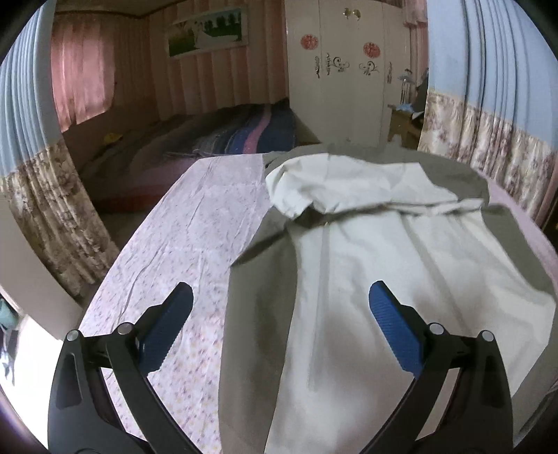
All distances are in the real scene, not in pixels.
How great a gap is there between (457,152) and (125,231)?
210.6cm

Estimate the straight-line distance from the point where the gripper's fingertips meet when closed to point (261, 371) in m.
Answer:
0.080

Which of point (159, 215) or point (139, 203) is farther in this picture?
point (139, 203)

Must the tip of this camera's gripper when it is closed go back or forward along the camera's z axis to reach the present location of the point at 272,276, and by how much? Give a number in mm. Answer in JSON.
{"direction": "forward", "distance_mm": 91}

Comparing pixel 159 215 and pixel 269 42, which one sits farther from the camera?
pixel 269 42

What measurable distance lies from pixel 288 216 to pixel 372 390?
0.229m

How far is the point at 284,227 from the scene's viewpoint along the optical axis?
28.6 cm

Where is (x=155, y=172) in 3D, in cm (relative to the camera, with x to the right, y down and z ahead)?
(-92.0, -38.2, 137.7)

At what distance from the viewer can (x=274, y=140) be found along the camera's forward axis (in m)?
1.326

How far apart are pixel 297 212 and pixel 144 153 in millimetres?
1695

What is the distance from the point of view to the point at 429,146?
1.919 ft

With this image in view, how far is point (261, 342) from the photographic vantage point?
157 millimetres

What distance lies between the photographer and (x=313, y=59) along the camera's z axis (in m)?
1.927

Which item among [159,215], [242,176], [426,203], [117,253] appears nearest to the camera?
[426,203]

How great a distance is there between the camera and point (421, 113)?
125.7 cm

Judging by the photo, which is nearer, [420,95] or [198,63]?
[420,95]

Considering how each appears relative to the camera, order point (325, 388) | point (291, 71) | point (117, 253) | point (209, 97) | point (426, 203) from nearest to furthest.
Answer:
point (325, 388)
point (426, 203)
point (117, 253)
point (291, 71)
point (209, 97)

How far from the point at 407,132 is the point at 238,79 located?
2377mm

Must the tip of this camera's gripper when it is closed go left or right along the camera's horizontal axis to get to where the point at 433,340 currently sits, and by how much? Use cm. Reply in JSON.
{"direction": "right", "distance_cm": 5.6}

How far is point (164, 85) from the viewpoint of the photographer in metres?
2.520

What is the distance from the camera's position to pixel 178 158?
1330 millimetres

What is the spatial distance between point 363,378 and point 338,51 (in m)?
2.773

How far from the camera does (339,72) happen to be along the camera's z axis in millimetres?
1998

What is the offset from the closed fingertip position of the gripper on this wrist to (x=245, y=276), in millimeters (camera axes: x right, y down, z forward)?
(-35, 19, 85)

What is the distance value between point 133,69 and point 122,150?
1773 millimetres

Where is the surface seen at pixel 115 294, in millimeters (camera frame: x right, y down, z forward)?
(-233, 100, 228)

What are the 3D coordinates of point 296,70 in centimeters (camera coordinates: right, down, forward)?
(20.1, -177.7, 203.0)
